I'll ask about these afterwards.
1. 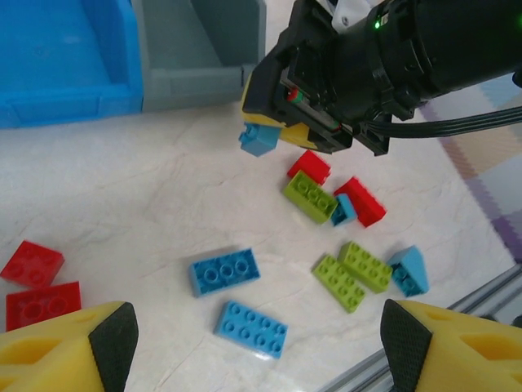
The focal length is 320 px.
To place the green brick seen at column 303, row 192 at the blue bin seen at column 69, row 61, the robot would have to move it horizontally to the left in the image.
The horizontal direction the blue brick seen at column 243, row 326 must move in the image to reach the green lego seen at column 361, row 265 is right.
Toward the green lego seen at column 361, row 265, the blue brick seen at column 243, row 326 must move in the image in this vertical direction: up.
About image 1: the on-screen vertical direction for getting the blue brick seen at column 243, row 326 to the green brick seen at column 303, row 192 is up
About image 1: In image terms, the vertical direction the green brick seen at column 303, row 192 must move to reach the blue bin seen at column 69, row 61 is up.
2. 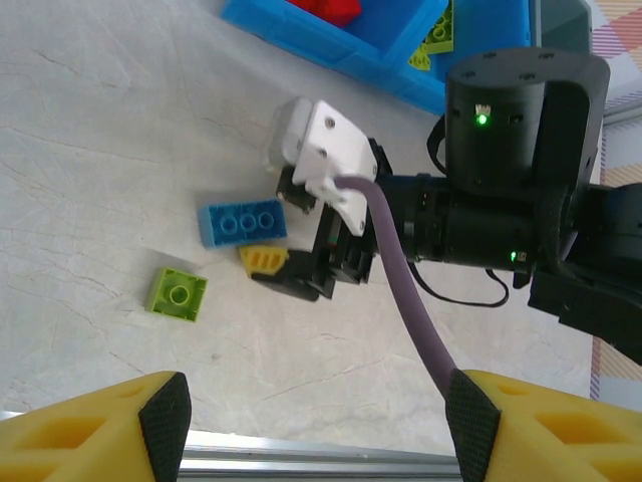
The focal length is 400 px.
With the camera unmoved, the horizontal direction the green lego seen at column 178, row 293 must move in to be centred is right.
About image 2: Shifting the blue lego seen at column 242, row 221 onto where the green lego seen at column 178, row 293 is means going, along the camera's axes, 1.5 inches left, 2.0 inches down and 1.3 inches back.
